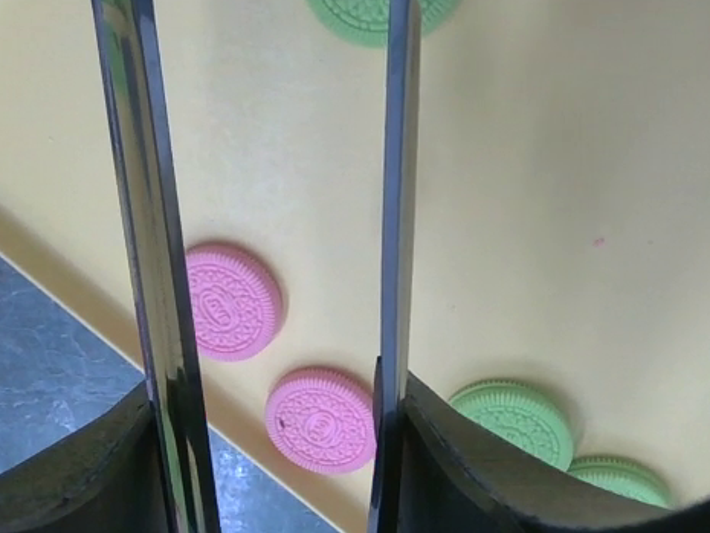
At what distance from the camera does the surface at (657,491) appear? 8.8 inches
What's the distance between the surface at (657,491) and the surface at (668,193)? 4.0 inches
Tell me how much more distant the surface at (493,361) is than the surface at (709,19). 2.1 inches
